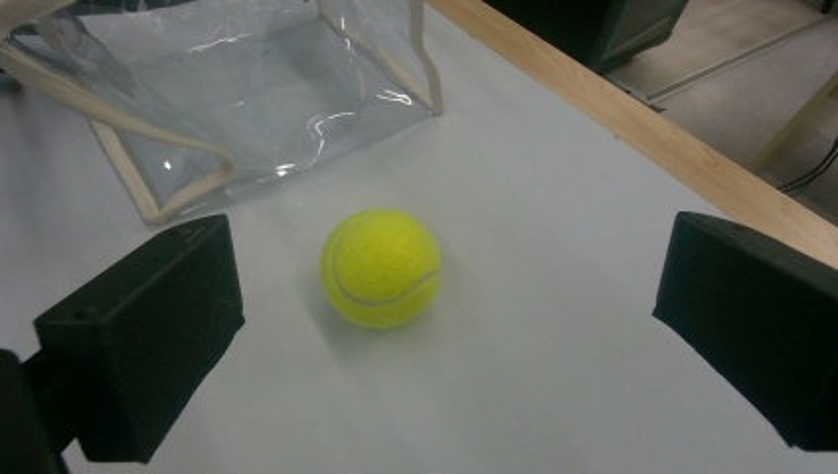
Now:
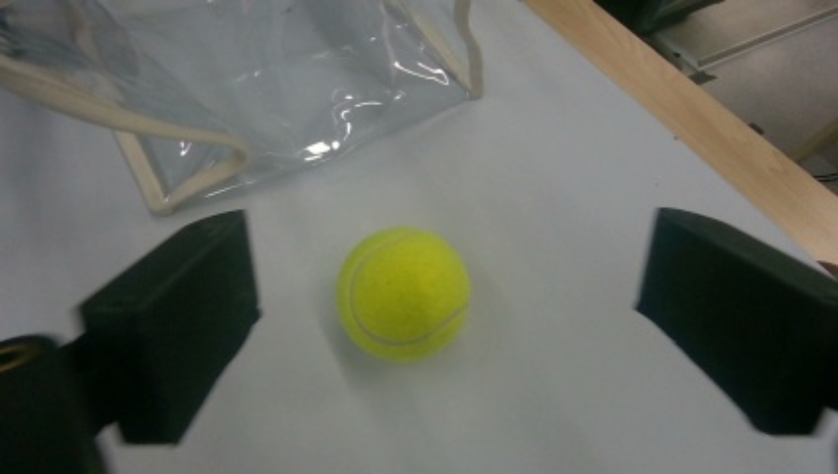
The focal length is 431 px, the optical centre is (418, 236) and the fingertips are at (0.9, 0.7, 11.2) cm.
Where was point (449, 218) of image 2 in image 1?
[420, 213]
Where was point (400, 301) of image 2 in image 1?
[377, 262]
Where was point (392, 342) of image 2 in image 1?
[371, 302]
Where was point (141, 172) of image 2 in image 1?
[135, 188]
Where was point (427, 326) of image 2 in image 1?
[403, 285]
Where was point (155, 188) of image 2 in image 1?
[149, 201]
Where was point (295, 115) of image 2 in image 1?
[276, 134]
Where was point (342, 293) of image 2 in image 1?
[325, 264]
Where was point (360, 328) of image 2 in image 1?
[343, 293]
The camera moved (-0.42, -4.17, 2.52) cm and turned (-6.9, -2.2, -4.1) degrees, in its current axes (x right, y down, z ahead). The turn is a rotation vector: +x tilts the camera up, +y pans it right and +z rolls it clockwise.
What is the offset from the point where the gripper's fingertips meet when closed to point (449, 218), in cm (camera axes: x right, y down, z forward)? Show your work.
In image 1: (420, 213)
Lens distortion: small
Corrected for the turn = (420, 213) rotated by (6.9, 2.2, 4.1) degrees = (440, 161)
Disparity in y = 161 - 218 = -57 px
Pixels from centre = 161 - 236 = -75 px
Depth = (focal length · move down - pixels from centre · move ahead) / disparity = (431 · (-4.17) - (-75) · 2.52) / (-57) = (-1797.27 - (-189)) / (-57) = -1608.27 / (-57) = 28.2 cm
Right of the camera = (x - centre x) · depth / focal length = (449 - 418) · 28.2 / 431 = 2.0 cm
Down from the camera = (y - centre y) · depth / focal length = (218 - 236) · 28.2 / 431 = -1.2 cm
Offset = (right, down, depth) - fingertips = (2.0, -1.2, 28.2) - (0.9, 0.7, 11.2) = (1.1, -1.9, 17.0) cm
Would the fingertips close on that exact spot? no
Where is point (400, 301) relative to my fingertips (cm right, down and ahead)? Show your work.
In image 1: (377, 262)
Lens distortion: small
Corrected for the turn = (377, 262) rotated by (6.9, 2.2, 4.1) degrees = (394, 208)
Disparity in y = 208 - 301 = -93 px
Pixels from centre = 208 - 236 = -28 px
Depth = (focal length · move down - pixels from centre · move ahead) / disparity = (431 · (-4.17) - (-28) · 2.52) / (-93) = (-1797.27 - (-70.56)) / (-93) = -1726.71 / (-93) = 18.6 cm
Right of the camera = (x - centre x) · depth / focal length = (400 - 418) · 18.6 / 431 = -0.8 cm
Down from the camera = (y - centre y) · depth / focal length = (301 - 236) · 18.6 / 431 = 2.8 cm
Offset = (right, down, depth) - fingertips = (-0.8, 2.8, 18.6) - (0.9, 0.7, 11.2) = (-1.7, 2.1, 7.4) cm
Would the fingertips close on that exact spot? no
